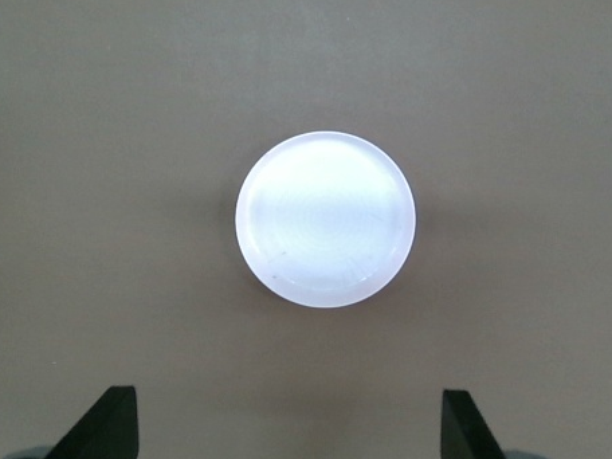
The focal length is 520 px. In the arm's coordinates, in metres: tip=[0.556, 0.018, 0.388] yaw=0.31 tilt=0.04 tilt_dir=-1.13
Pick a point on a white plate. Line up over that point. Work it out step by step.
White plate: pixel (326, 203)
Where the gripper would land: (312, 213)
Error right in the image ≈ 0.016 m
Error up in the image ≈ 0.011 m
Image right, in the arm's axes = (cos(yaw), sin(yaw)) = (cos(0.31), sin(0.31)) = (0.952, 0.305)
Image up, in the arm's axes = (-sin(yaw), cos(yaw)) = (-0.305, 0.952)
Move = error right · image right + error up · image up = 0.016 · (0.952, 0.305) + 0.011 · (-0.305, 0.952) = (0.012, 0.015) m
New position = tip + move = (0.556, 0.018) + (0.012, 0.015) = (0.568, 0.033) m
Length of the move = √(0.012² + 0.015²) = 0.019 m
Lined up before the move (within 0.02 m)? 0.019 < 0.02, so yes
